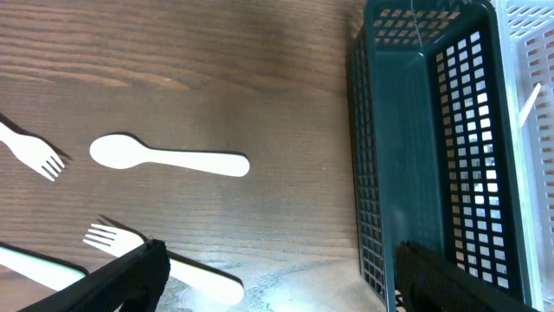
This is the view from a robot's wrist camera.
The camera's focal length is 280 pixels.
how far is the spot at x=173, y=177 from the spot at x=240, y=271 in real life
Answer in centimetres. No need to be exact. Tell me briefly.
Between the spot at x=240, y=271 and the spot at x=173, y=177, the distance is 12 cm.

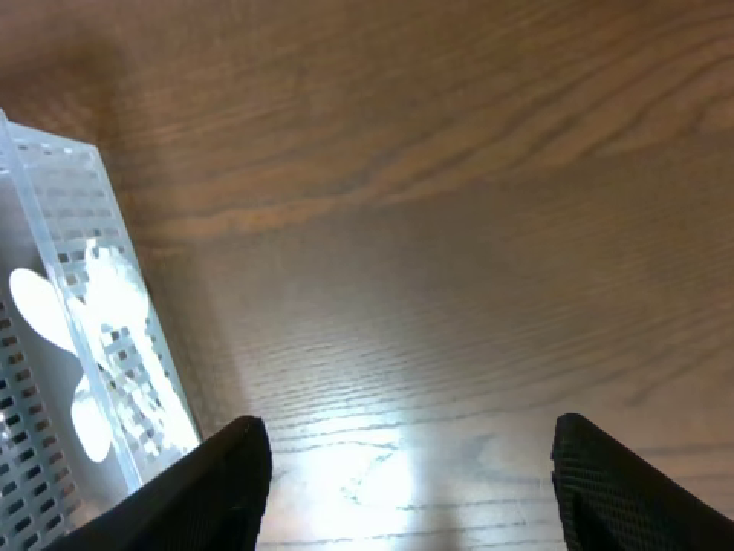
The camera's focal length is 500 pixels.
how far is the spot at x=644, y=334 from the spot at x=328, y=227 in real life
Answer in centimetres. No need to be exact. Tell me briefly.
Between the spot at x=328, y=227 and the spot at x=644, y=334, the distance is 24 cm.

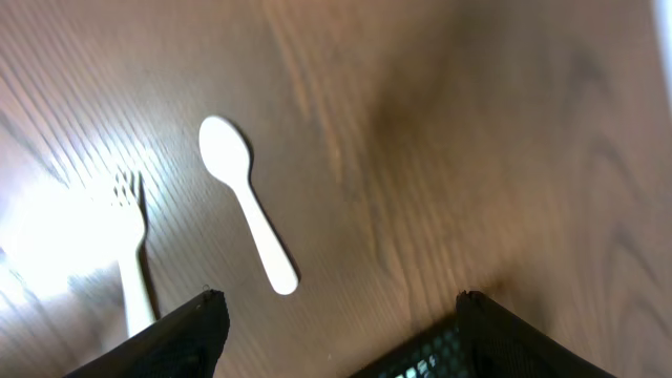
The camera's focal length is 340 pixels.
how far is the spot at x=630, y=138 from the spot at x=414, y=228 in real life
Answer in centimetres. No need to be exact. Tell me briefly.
Between the spot at x=414, y=228 and the spot at x=630, y=138, the distance is 25 cm.

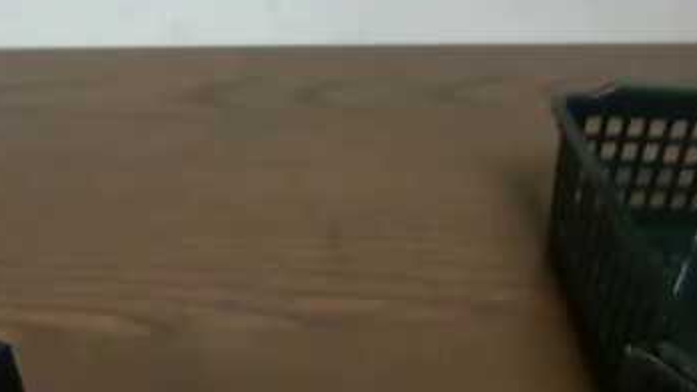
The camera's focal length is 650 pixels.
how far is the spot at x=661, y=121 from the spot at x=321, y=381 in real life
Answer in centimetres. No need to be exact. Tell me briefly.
Between the spot at x=321, y=381 and the spot at x=661, y=121, the distance is 23 cm.

